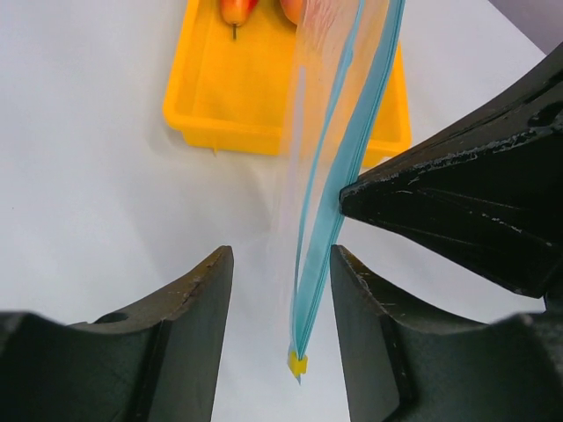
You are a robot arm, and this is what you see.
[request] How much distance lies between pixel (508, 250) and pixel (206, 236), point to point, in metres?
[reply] Roughly 0.269 m.
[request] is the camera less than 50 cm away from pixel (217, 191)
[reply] yes
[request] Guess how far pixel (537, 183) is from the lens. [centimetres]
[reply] Roughly 10.7 cm from the viewpoint.
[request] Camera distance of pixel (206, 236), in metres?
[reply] Around 0.340 m.
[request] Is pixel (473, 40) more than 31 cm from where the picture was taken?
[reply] yes
